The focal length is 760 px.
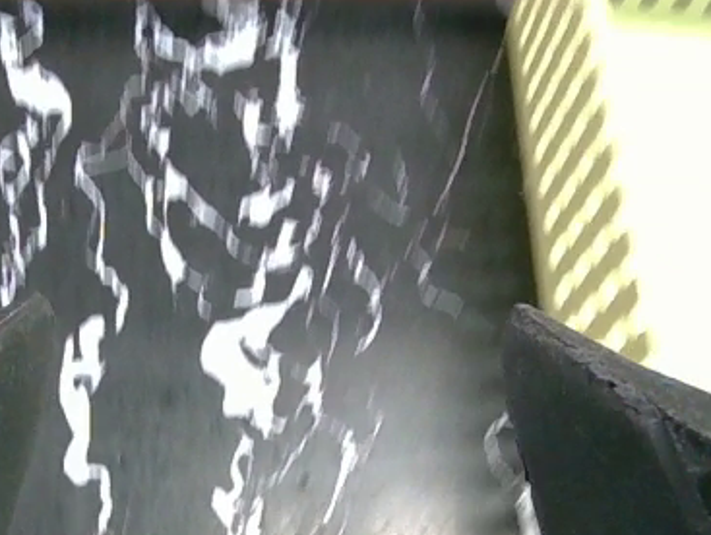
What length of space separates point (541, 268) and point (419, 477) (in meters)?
0.087

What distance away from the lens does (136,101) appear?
290 millimetres

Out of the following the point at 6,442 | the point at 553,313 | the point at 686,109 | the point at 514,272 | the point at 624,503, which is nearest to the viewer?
the point at 624,503

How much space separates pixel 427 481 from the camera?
245 mm

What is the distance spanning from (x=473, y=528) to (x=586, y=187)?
0.365 feet

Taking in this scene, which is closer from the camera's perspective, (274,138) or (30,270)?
(30,270)

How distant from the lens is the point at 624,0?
1.117 feet

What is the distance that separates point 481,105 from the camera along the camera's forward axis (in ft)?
1.047

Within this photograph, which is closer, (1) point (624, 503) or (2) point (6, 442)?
(1) point (624, 503)

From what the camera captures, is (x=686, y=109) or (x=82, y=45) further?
(x=686, y=109)

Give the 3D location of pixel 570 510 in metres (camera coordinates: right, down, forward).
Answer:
(0.032, 0.036, 0.119)

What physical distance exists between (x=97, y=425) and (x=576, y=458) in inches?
6.46

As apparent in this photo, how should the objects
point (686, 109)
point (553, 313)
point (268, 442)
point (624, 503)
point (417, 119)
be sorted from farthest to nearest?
point (686, 109) → point (417, 119) → point (553, 313) → point (268, 442) → point (624, 503)

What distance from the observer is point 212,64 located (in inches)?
12.02

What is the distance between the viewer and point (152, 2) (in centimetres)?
31.7

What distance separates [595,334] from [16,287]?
186 mm

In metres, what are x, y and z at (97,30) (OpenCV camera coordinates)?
(-0.107, -0.099, 0.304)

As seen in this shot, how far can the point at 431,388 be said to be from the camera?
25.9 centimetres

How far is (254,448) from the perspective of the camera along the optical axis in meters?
0.240

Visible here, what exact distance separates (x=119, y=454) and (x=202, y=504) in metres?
0.030

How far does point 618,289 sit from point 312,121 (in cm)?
13.9

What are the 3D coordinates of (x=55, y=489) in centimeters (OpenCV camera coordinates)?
(-9.0, 6.7, 22.3)

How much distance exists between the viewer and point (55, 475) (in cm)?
22.5
